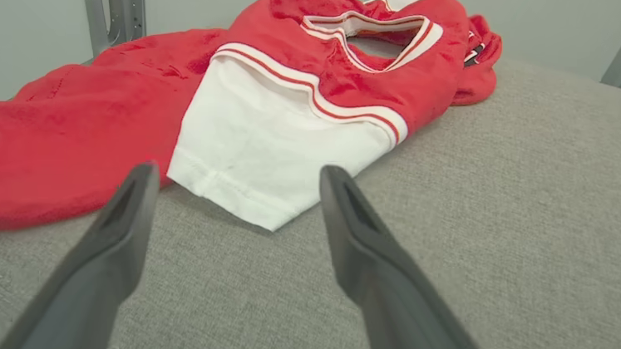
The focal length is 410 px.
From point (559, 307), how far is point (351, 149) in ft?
0.43

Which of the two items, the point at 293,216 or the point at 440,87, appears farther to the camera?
the point at 440,87

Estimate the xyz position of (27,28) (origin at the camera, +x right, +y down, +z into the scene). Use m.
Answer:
(-0.492, -0.258, 0.615)

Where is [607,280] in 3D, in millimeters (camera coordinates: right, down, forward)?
(157, 57, 250)

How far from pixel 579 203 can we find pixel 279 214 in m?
0.20

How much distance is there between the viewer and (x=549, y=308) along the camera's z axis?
0.751 feet

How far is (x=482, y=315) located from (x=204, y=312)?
135 mm

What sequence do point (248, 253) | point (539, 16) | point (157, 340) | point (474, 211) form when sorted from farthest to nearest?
point (539, 16) → point (474, 211) → point (248, 253) → point (157, 340)

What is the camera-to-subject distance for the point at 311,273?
0.709ft

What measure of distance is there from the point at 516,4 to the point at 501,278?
1.973 ft

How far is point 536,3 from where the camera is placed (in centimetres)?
68.8

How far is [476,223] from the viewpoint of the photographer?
0.870ft

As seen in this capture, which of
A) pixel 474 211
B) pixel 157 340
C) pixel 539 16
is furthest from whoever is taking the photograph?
pixel 539 16

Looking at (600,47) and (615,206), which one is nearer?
(615,206)

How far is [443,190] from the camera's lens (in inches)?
11.12

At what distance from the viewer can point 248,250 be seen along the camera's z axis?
0.22 meters

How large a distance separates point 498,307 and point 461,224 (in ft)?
0.17

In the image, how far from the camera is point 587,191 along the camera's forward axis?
308 mm

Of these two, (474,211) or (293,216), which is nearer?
(293,216)

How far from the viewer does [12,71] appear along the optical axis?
61.6 centimetres

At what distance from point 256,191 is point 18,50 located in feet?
2.13

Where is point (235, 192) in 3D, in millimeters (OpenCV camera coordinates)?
(-44, 11, 236)

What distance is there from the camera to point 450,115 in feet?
1.18
